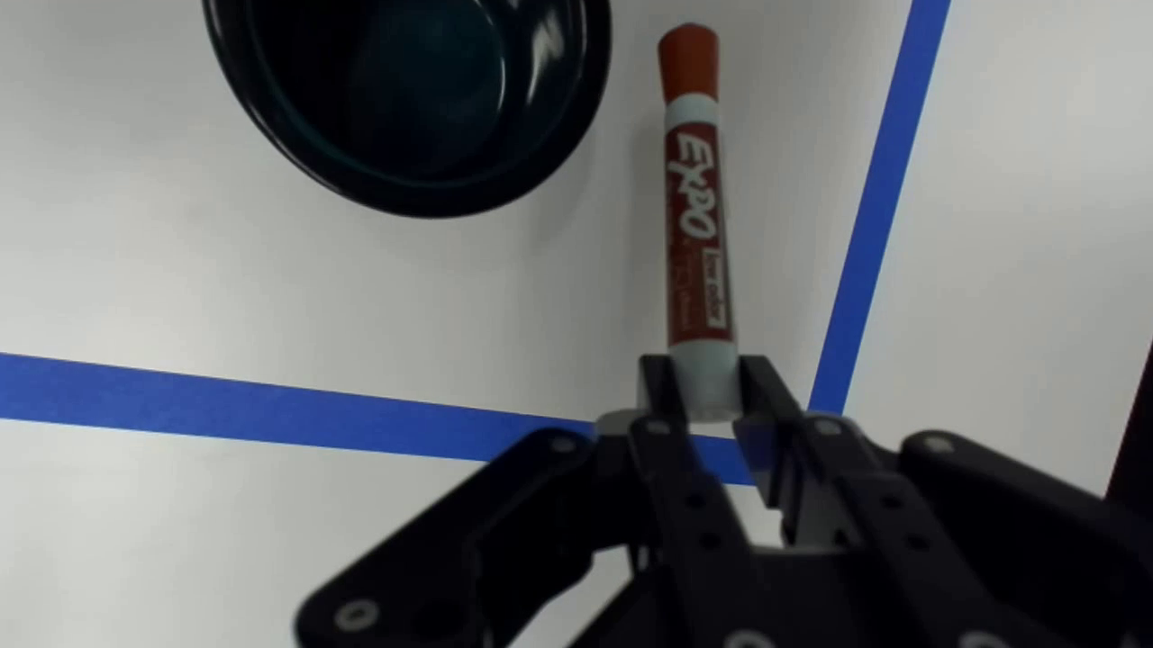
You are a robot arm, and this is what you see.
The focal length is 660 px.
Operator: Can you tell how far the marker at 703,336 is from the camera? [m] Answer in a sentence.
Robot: The marker at 703,336 lies at roughly 0.168 m from the camera.
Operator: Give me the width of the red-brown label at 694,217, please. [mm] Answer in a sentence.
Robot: The width across the red-brown label at 694,217 works out to 15 mm.
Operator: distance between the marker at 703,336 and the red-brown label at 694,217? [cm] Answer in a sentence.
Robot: In the real scene, the marker at 703,336 and the red-brown label at 694,217 are separated by 3.6 cm, point to point.
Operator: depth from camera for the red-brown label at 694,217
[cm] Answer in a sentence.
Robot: From the lens, the red-brown label at 694,217 is about 18.3 cm away.
